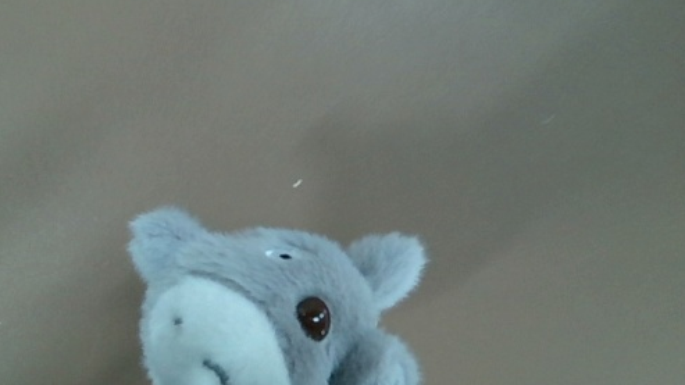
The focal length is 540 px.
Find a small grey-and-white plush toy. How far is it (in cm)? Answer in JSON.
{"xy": [263, 335], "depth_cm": 12.2}
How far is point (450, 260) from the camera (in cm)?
28.8
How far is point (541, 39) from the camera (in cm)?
27.1
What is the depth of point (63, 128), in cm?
28.2
